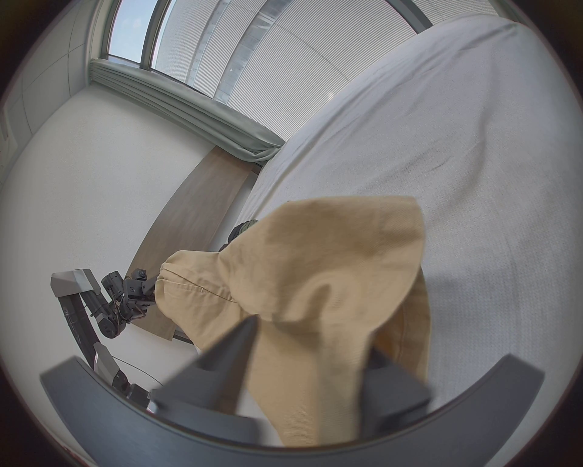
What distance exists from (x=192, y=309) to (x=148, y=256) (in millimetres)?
887

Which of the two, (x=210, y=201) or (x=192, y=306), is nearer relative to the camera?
(x=192, y=306)

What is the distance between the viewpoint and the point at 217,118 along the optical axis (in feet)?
3.21

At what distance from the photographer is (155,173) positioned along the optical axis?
2.901 feet

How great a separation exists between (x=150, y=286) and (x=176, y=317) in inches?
5.41

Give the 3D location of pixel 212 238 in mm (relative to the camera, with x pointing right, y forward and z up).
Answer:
(-524, 977, -33)

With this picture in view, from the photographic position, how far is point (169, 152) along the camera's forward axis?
38.60 inches

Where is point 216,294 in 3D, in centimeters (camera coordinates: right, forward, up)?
(-12.3, 23.4, -9.9)

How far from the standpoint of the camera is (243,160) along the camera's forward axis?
1.28 metres

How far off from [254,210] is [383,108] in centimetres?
61.2

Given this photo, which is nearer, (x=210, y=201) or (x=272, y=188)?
(x=272, y=188)

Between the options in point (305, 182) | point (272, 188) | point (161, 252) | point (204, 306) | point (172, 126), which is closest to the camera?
point (204, 306)

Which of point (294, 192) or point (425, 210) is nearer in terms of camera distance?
point (425, 210)

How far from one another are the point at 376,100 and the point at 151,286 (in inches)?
26.36

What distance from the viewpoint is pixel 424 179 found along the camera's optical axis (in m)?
0.13

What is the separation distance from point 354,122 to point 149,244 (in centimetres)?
114.5

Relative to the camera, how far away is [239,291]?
173mm

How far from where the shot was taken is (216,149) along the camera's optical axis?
1.17 meters

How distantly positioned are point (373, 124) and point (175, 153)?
4.587 feet

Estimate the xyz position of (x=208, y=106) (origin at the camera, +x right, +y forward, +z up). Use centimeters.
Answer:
(-63.0, 90.6, 95.9)

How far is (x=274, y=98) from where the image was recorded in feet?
3.07

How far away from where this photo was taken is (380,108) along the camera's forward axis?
0.26 metres

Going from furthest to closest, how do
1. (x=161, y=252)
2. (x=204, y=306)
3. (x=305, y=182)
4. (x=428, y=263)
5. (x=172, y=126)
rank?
1. (x=172, y=126)
2. (x=161, y=252)
3. (x=305, y=182)
4. (x=204, y=306)
5. (x=428, y=263)
